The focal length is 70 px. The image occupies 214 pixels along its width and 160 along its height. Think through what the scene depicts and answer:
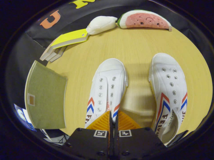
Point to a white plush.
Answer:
[100, 24]

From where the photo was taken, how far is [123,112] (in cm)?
15.3

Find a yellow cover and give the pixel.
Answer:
(65,43)

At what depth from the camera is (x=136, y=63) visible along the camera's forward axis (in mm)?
181

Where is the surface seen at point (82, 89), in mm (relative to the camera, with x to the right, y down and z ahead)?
(-78, 34, 223)

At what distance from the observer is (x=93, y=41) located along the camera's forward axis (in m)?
0.320

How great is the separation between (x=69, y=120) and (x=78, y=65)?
0.259 meters

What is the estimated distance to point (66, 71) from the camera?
0.305 metres

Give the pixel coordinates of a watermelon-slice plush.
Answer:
(144, 19)

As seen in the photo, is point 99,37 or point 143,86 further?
point 99,37

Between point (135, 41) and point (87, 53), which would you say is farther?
point (87, 53)

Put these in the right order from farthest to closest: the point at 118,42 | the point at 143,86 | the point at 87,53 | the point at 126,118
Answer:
the point at 87,53
the point at 118,42
the point at 143,86
the point at 126,118

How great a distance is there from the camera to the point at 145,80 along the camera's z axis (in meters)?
0.156

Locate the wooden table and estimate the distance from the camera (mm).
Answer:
(138, 46), 197 mm

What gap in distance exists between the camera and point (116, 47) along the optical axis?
0.231 m

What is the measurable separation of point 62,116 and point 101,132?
0.254 m

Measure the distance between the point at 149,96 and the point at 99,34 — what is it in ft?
1.406

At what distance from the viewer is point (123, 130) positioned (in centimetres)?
6.1

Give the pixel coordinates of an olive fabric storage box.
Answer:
[45,100]

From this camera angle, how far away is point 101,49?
10.23 inches

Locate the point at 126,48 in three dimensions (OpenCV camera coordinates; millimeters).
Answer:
(63, -123, 213)

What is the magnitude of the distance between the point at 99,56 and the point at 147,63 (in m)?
0.161
